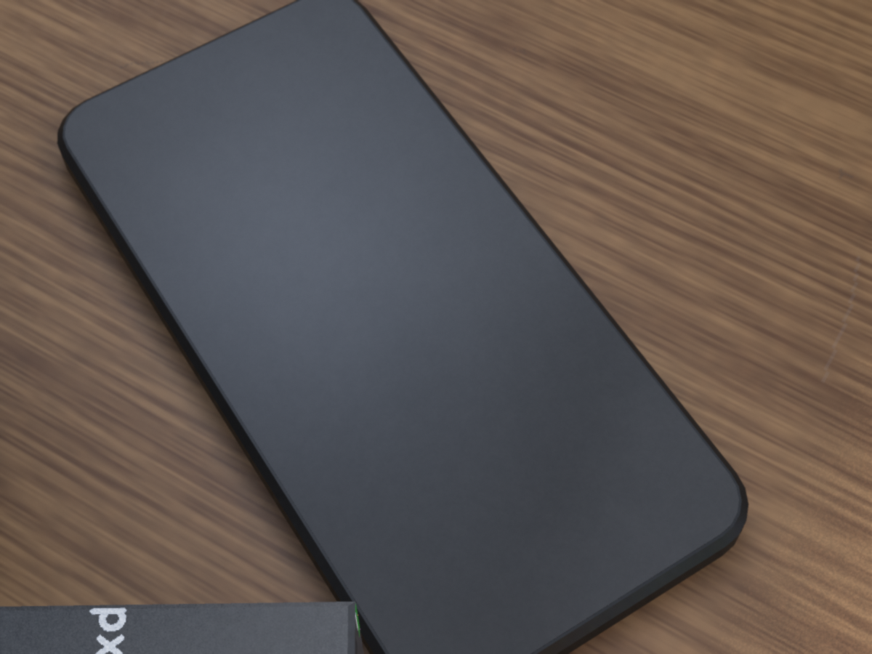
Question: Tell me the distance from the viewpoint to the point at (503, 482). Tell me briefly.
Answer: The point at (503, 482) is at a depth of 275 millimetres.

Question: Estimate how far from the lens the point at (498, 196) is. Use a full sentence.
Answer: From the viewpoint of this photo, the point at (498, 196) is 306 millimetres away.

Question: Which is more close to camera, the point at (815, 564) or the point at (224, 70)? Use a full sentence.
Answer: Between the point at (815, 564) and the point at (224, 70), the one that comes first in depth is the point at (815, 564).

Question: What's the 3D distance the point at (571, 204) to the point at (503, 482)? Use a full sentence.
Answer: The direct distance between the point at (571, 204) and the point at (503, 482) works out to 69 millimetres.

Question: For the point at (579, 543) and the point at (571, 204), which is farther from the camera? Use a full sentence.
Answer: From the camera's viewpoint, the farther of the point at (579, 543) and the point at (571, 204) is the point at (571, 204).

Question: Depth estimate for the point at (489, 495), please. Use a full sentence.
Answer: Measured from the camera, the point at (489, 495) is 274 millimetres away.

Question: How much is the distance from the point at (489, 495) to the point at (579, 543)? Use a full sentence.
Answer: Taking depth into account, the point at (489, 495) and the point at (579, 543) are 18 millimetres apart.

